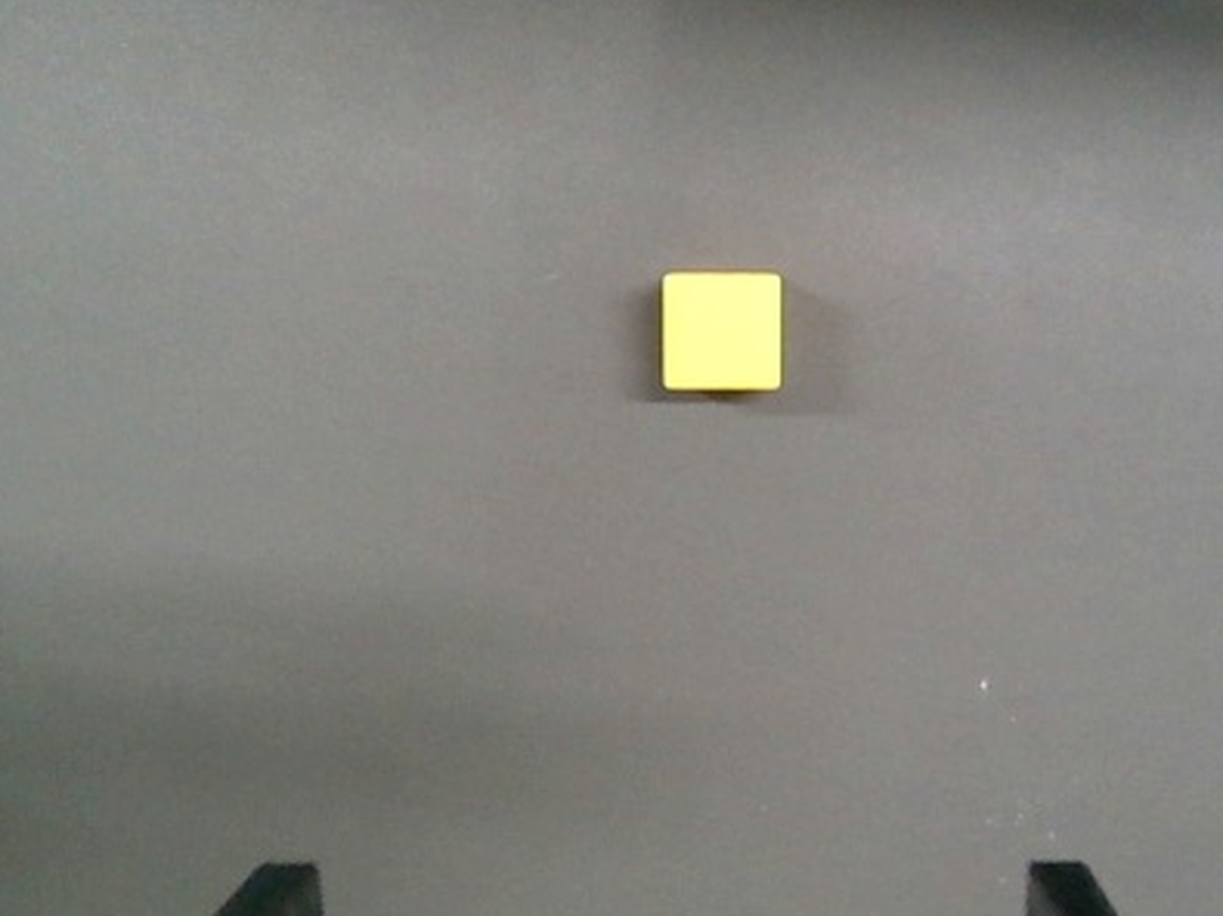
Input: Not the length, the width: how wide is the bright yellow block? In centimeters, please.
Output: 5.1 centimeters
